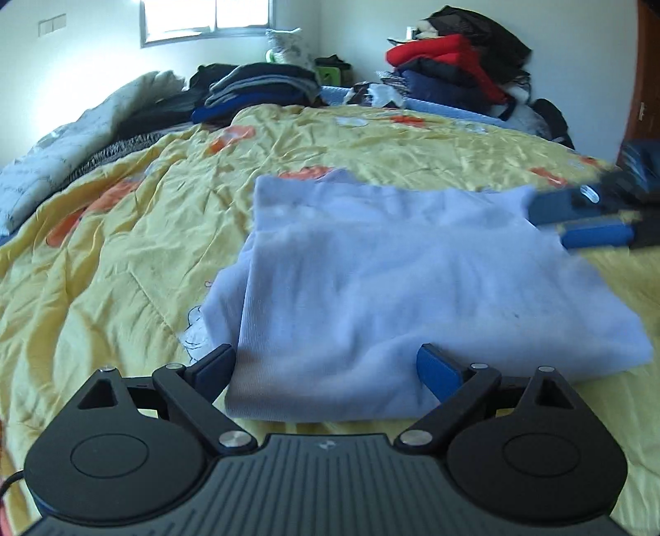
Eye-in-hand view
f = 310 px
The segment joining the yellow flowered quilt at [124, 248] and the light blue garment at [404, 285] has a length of 23.5 centimetres.
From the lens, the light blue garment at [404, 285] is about 18.9 centimetres away.
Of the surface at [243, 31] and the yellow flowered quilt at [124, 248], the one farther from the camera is the surface at [243, 31].
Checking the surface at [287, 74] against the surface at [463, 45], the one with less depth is the surface at [287, 74].
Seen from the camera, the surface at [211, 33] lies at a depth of 154.0 centimetres.
